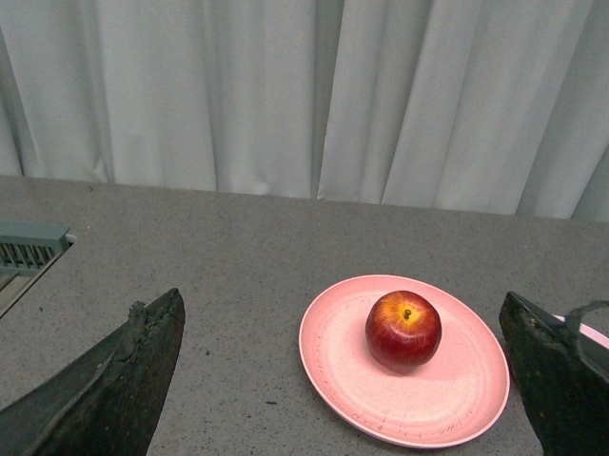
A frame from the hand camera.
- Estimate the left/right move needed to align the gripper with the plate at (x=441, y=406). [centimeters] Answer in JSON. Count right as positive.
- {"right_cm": 12.9}
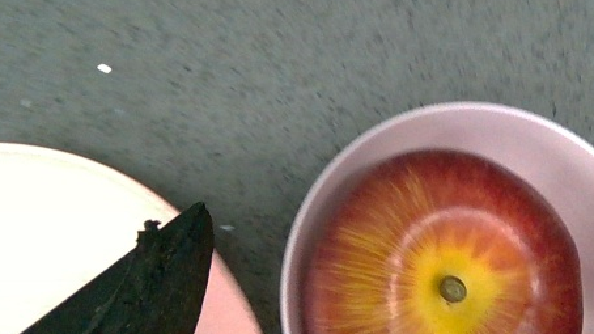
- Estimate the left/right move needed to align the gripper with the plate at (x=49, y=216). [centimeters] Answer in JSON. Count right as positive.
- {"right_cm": -12.8}
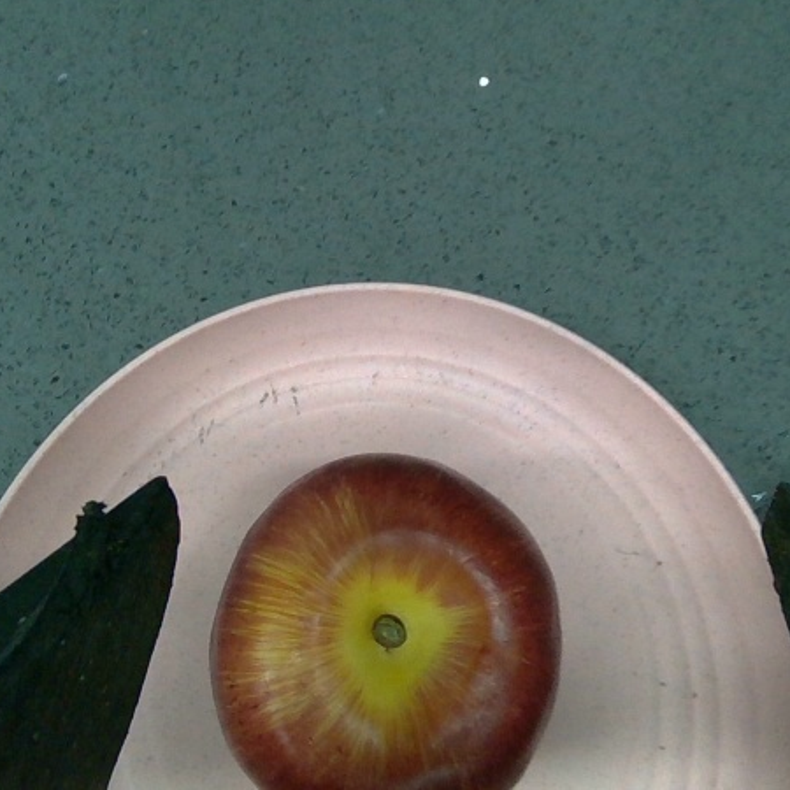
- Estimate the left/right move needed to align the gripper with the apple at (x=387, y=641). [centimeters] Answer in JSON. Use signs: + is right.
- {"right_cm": -1.3}
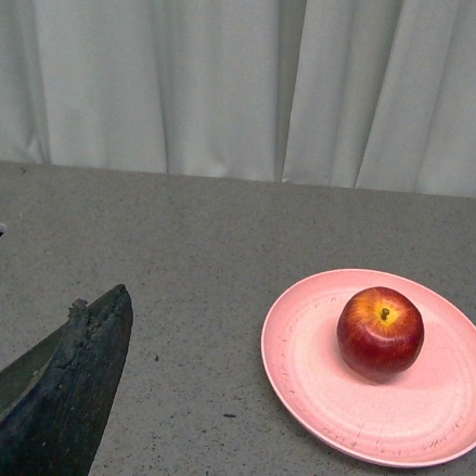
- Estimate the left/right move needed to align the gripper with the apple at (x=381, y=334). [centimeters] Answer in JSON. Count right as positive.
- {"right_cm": 8.9}
